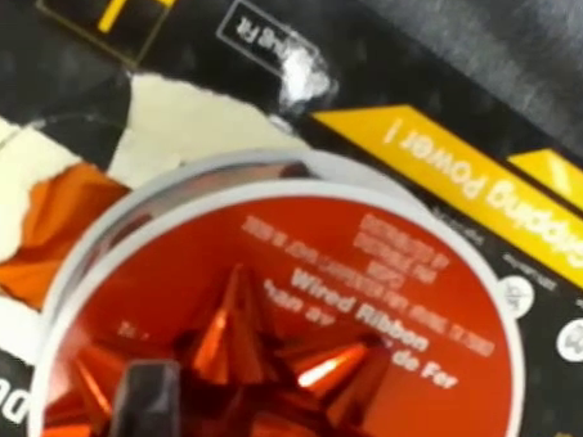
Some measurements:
Looking through the camera, point (270, 298) is about 6.9 inches away.
The vector from point (456, 189) to point (67, 260) has a length of 3.3 inches.
Between point (9, 189) and point (4, 211), the distance is 0.2 inches.
The photo places point (167, 355) at a depth of 6.9 inches.
Measured point to point, point (494, 82) and point (270, 298) are 4.4 inches apart.
The distance between the lens and point (9, 189) is 7.7 inches.
Looking at point (4, 211) and point (494, 82), what sits nearer the lens is point (4, 211).
Seen from the camera, point (456, 189) lies at a depth of 8.1 inches.
